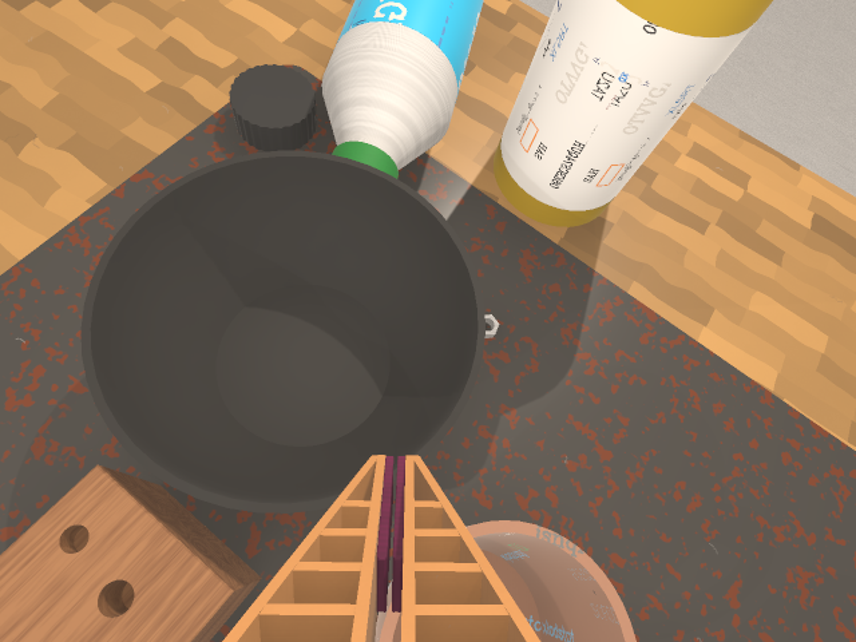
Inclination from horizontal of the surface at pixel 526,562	85°
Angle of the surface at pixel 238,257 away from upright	32°
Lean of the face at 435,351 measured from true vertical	28°
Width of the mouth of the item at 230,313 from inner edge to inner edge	12 cm
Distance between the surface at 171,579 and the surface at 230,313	11 cm
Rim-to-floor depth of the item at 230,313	5 cm
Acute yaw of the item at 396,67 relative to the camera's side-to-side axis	77°
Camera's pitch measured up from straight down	24°
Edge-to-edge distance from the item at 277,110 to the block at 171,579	16 cm
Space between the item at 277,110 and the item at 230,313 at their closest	6 cm
